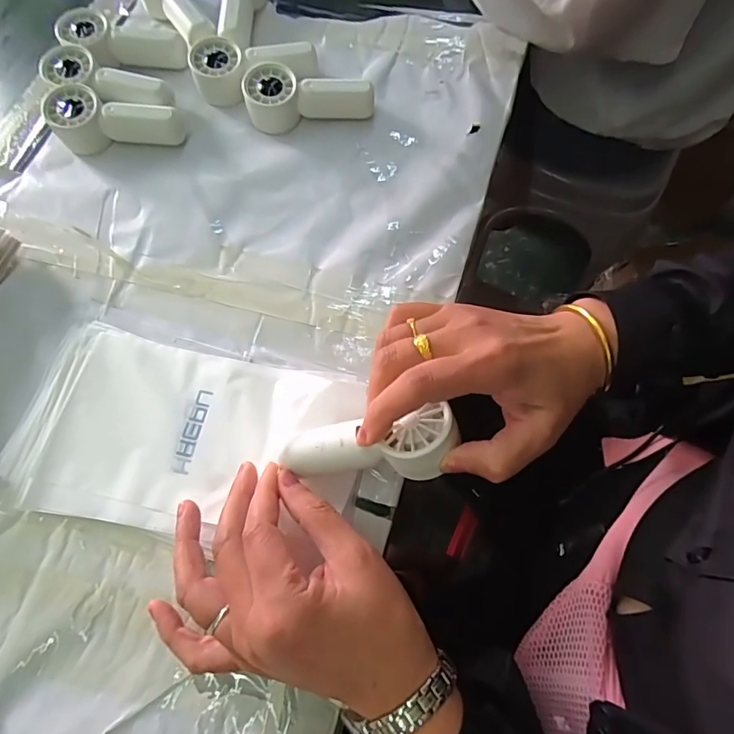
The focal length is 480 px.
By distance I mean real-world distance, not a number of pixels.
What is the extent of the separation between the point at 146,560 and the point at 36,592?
6.5 centimetres

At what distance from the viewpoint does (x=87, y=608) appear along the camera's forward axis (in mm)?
293

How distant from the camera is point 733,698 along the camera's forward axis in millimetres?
169

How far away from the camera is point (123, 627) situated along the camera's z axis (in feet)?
0.951

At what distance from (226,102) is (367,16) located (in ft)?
0.582

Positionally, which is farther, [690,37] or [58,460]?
[690,37]

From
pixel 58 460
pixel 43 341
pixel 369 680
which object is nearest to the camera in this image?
pixel 369 680

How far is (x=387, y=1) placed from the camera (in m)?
0.489

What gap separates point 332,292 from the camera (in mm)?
369

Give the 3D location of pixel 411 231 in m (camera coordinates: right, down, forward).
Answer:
(0.036, -0.109, 0.385)

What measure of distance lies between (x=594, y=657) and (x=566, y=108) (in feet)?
1.949

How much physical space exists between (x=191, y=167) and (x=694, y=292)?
394 millimetres

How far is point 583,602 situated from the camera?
12.52 inches

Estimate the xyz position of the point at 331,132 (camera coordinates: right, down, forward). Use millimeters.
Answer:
(-32, -210, 428)

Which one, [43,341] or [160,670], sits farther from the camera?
[43,341]

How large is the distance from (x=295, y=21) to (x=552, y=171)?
447mm

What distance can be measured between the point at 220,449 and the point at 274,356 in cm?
7.5

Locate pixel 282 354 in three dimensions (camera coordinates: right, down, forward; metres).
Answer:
(-0.062, -0.009, 0.349)

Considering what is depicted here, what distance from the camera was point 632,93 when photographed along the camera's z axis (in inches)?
21.45

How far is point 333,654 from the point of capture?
8.90 inches

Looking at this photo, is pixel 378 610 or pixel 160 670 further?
pixel 160 670

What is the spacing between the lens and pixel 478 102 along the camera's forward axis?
43.6 centimetres

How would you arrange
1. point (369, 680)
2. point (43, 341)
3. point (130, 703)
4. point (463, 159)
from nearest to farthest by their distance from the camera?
1. point (369, 680)
2. point (130, 703)
3. point (43, 341)
4. point (463, 159)
